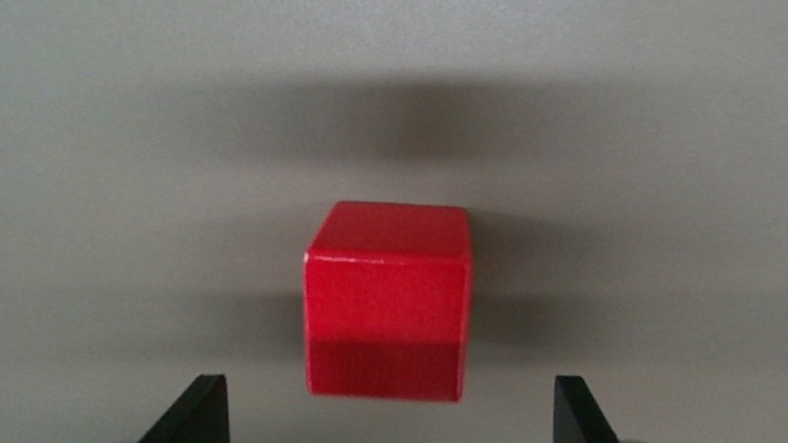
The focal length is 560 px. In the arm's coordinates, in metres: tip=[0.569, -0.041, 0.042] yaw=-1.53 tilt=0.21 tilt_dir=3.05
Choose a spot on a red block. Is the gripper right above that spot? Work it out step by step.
Red block: pixel (387, 297)
Spot straight below the gripper: (394, 370)
Offset right in the picture ~ -0.002 m
Offset up in the picture ~ 0.025 m
Picture right, in the arm's axes = (cos(yaw), sin(yaw)) = (cos(-1.53), sin(-1.53)) = (0.041, -0.999)
Picture up, in the arm's axes = (-sin(yaw), cos(yaw)) = (0.999, 0.041)
Move = offset right * picture right + offset up * picture up = -0.002 * (0.041, -0.999) + 0.025 * (0.999, 0.041) = (0.025, 0.003) m
Target = tip + move = (0.569, -0.041) + (0.025, 0.003) = (0.594, -0.038) m
Distance to move = sqrt(0.025**2 + 0.003**2) = 0.025 m
Lined up (within 0.02 m)? 0.025 >= 0.02, so no
